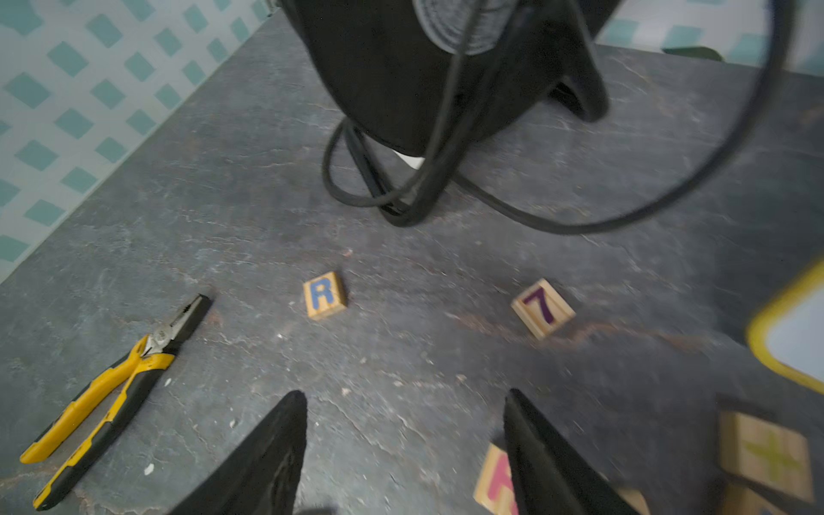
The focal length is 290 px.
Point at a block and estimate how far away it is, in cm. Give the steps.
Pixel: (545, 312)
Opposite edges: (524, 323), (559, 295)
Size in the image = √((559 − 524)² + (323 − 295)²) = 45 px
Real size ≈ 3.3 cm
Depth = focal length × real size ÷ size in the image = 290 × 3.3 ÷ 45 = 21.3 cm
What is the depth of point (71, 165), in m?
0.42
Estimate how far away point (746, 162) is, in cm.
24.3
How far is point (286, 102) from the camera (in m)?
0.40
